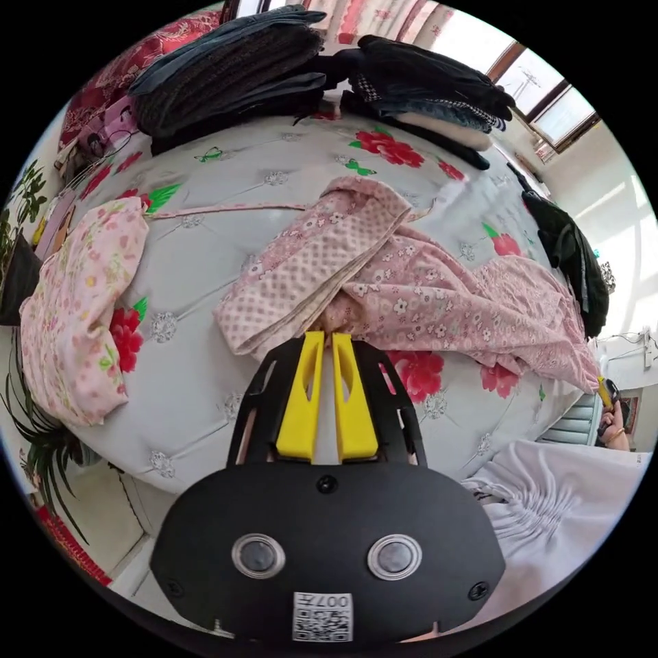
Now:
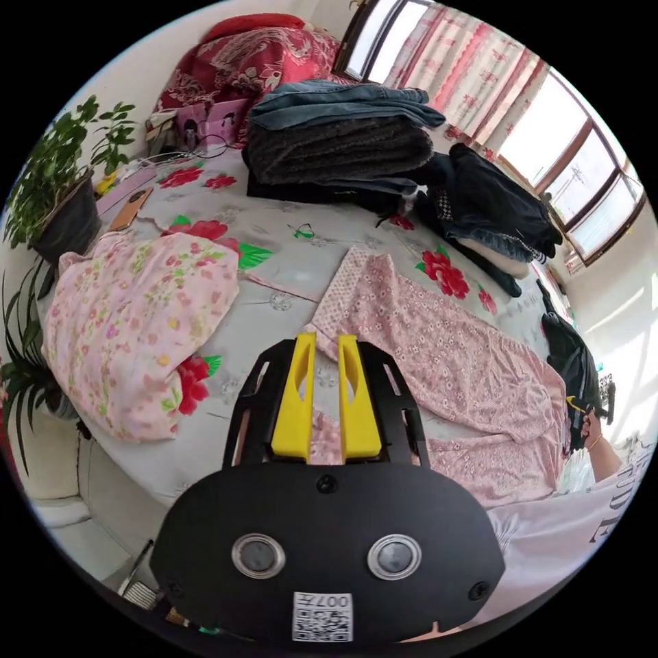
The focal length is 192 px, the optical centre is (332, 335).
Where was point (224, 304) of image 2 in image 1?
[135, 245]
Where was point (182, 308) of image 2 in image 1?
[94, 263]
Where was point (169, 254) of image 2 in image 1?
[83, 232]
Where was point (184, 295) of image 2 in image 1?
[94, 252]
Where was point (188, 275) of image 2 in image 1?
[95, 234]
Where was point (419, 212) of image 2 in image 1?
[345, 106]
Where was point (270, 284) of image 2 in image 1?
[180, 213]
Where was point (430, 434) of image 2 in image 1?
[417, 310]
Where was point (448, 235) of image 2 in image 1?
[382, 114]
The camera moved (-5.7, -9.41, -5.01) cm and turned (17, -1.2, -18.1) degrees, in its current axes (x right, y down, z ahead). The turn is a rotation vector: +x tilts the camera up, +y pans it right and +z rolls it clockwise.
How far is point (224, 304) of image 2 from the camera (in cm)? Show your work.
In image 1: (135, 245)
Lens distortion: too large to triangulate
Depth by eye ≈ 24.4 cm
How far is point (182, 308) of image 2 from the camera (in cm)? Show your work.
In image 1: (94, 263)
Lens distortion: too large to triangulate
Depth by eye ≈ 18.9 cm
